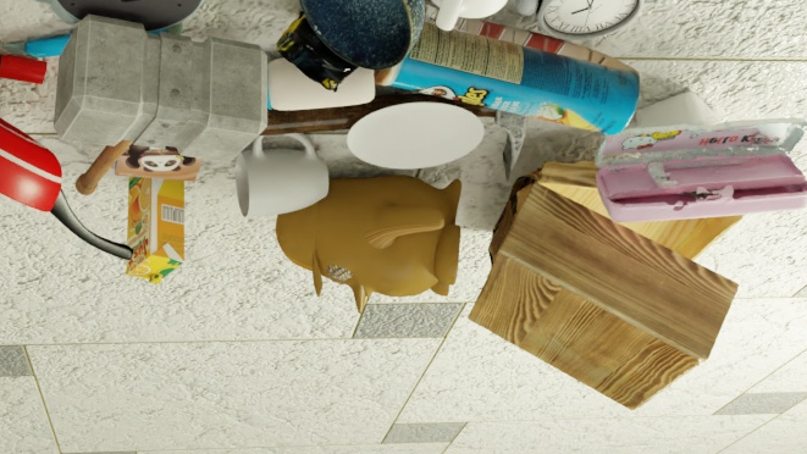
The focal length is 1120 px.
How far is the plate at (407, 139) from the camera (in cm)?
110.7
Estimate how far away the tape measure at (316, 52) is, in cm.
98.0
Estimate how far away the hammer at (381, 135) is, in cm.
115.0
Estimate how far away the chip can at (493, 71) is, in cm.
99.7
